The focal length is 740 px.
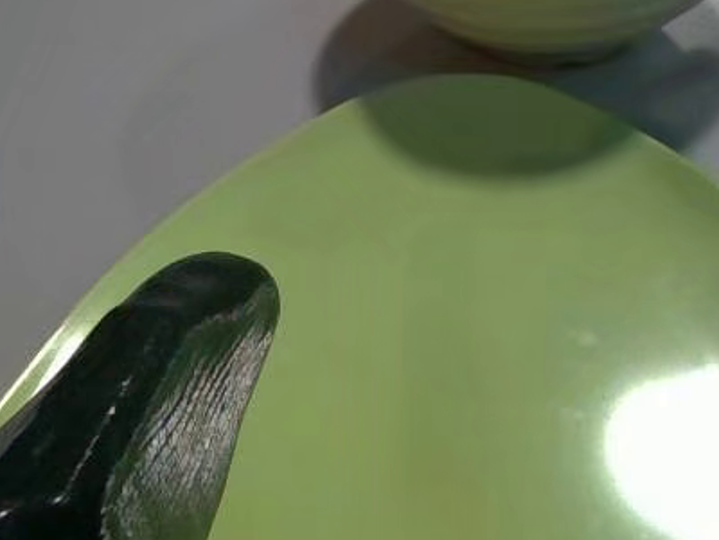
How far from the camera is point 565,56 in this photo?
0.789ft

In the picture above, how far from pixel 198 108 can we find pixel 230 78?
0.064 ft

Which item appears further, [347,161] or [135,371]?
[347,161]

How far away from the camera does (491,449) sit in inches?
6.80

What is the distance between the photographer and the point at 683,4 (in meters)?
0.21

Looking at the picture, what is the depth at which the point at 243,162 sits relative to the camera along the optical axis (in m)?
0.24

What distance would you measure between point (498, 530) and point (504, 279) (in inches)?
2.70

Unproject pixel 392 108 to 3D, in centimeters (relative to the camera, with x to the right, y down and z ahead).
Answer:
(1.2, -5.4, 24.5)

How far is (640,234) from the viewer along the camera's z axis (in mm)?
200

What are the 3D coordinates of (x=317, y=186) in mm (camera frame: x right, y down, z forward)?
(-13, -26, 233)

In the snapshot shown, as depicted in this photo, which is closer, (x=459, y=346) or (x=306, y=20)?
(x=459, y=346)

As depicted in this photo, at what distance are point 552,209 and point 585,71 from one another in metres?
0.07

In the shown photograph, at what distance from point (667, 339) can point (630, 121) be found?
9.0cm

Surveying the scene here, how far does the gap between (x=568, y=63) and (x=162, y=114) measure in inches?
6.00

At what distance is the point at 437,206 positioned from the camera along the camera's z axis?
0.22 m

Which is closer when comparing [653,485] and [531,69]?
[653,485]

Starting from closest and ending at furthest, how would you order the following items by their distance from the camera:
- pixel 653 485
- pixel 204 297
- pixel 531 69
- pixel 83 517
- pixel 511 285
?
1. pixel 83 517
2. pixel 204 297
3. pixel 653 485
4. pixel 511 285
5. pixel 531 69

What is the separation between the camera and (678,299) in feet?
0.61

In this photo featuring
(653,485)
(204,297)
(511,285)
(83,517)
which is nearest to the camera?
(83,517)

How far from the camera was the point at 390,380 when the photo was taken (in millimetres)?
188

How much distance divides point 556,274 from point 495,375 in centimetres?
3.5

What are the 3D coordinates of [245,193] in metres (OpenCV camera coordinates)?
(-0.035, -0.024, 0.233)

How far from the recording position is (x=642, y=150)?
0.21m
